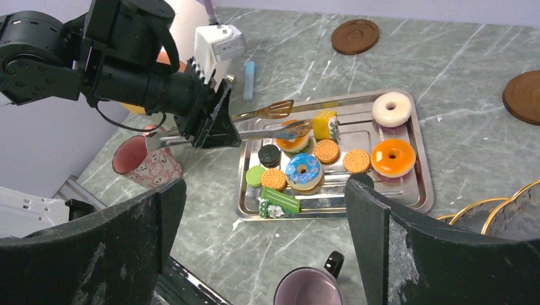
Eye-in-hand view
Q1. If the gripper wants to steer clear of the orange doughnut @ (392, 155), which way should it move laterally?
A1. Left

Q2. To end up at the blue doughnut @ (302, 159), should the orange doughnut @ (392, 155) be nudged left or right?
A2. Left

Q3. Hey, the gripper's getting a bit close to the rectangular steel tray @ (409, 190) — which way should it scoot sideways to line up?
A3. Right

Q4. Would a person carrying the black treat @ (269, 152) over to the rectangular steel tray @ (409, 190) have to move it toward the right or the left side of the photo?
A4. Right

